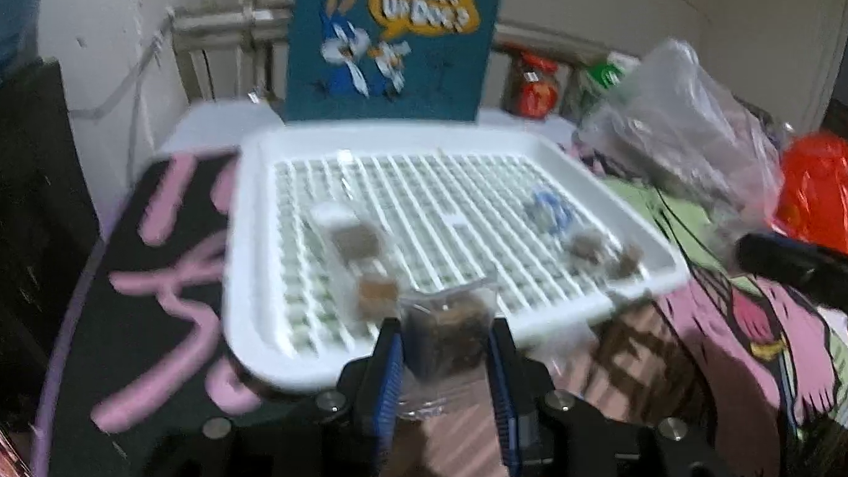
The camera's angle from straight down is 53°.
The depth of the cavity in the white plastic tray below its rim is 27 mm.
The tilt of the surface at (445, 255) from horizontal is 1°.
